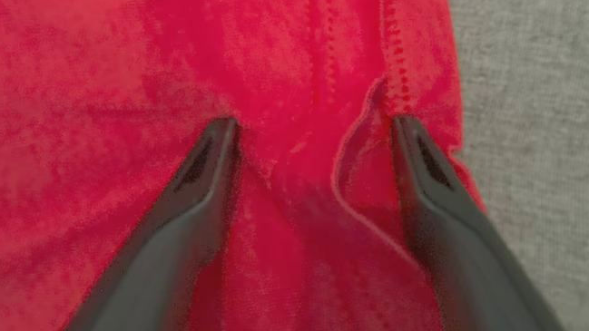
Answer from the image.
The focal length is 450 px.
What is the direct line distance between the spot at (31, 78) and the spot at (516, 37)? Give it in cm. 9.9cm
Distance of the spot at (526, 182) from the lens? Give it in cm. 8.3cm
Which is closer to the camera if you compare the spot at (69, 279) and the spot at (110, 314)? the spot at (110, 314)
how far between the spot at (526, 182) and the spot at (204, 34)
Give it in cm. 7.0cm
I'd like to know the distance between the spot at (69, 279) and the spot at (73, 136). Give it in cm. 2.8cm
At what distance from the camera does the spot at (516, 37) appear? Give it in cm. 8.5cm
